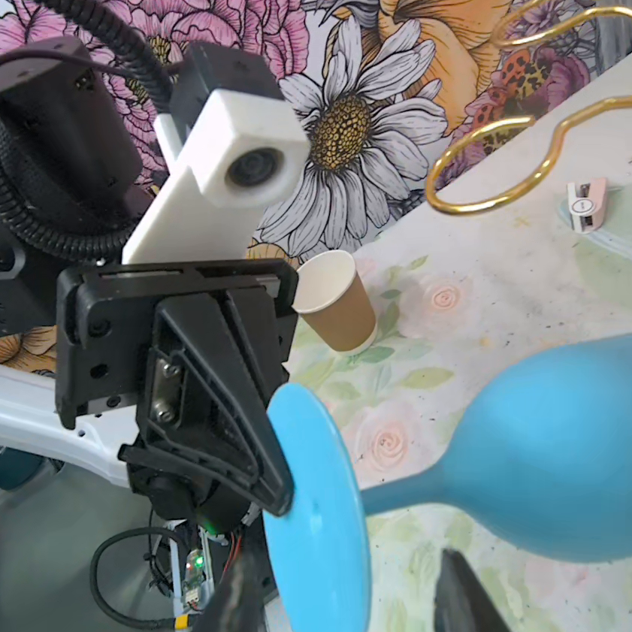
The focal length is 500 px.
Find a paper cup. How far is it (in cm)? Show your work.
Position in the image: (333, 304)
Edges: (313, 258), (350, 352)
Size in pixels = sqrt((350 - 313)**2 + (352 - 258)**2) = 101 px
Physical size ~ 11.0 cm
Distance from the camera = focal length * physical size / size in pixels = 500 * 11.0 / 101 = 54.5 cm
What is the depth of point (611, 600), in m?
0.333
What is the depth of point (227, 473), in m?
0.185
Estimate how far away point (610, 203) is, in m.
0.561
